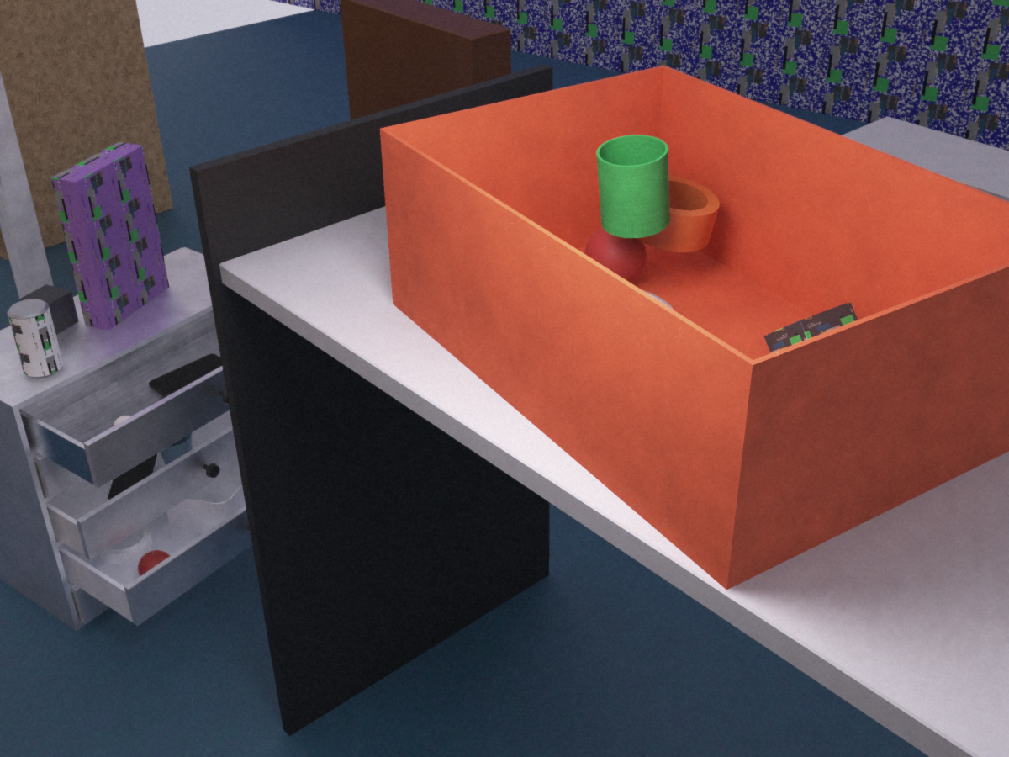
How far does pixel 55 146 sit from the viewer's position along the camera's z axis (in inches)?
137.37

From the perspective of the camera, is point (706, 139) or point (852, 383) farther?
point (706, 139)

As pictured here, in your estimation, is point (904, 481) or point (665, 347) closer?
point (665, 347)

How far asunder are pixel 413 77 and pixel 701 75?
2.268 metres

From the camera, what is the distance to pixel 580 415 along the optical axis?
1.097m

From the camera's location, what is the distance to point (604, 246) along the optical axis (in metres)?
1.381

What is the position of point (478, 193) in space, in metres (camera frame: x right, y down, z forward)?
(-0.025, -0.181, 1.138)

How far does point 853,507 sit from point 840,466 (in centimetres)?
6.2

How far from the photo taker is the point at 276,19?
5778mm

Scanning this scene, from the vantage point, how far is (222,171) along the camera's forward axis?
4.775 feet

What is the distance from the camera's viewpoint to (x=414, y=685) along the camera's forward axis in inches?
81.17

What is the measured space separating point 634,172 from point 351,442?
73.6 centimetres

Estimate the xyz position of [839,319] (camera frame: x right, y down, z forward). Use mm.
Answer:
(356, -63, 1239)

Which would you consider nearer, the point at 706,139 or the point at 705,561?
the point at 705,561

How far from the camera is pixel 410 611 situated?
2056 millimetres

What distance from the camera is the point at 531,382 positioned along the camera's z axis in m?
1.161

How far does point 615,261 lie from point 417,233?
245 millimetres
